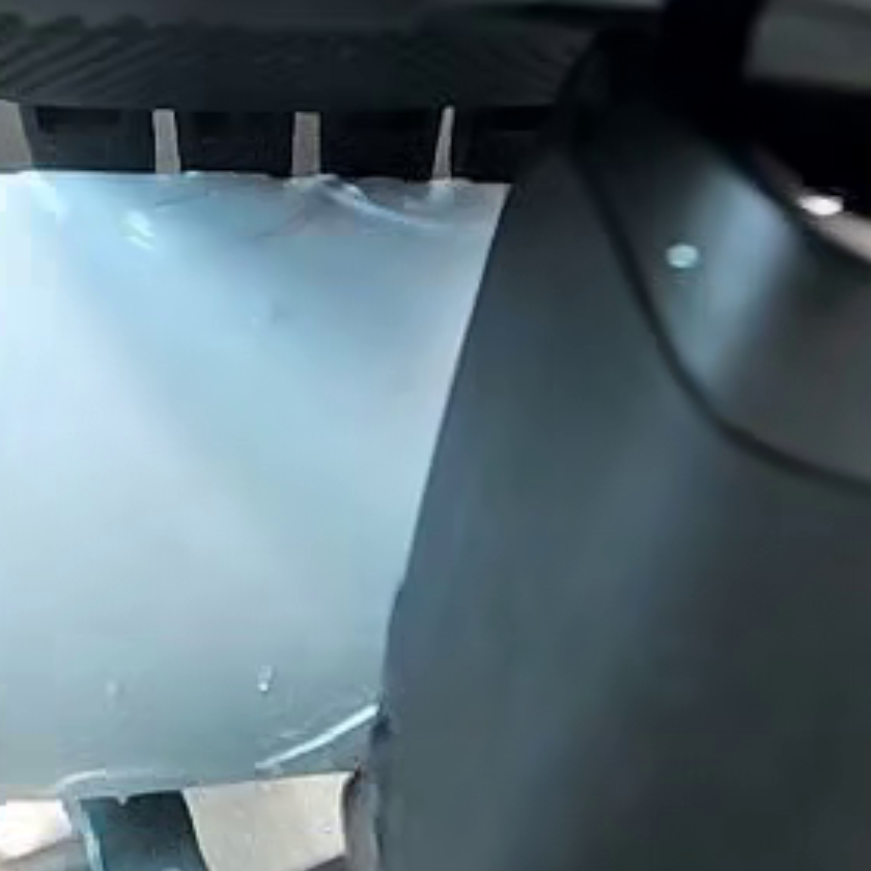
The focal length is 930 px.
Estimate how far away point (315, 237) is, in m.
0.088
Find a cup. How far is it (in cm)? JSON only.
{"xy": [163, 474], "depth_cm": 8.5}
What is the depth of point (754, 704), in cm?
5.2
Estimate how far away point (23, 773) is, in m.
0.087
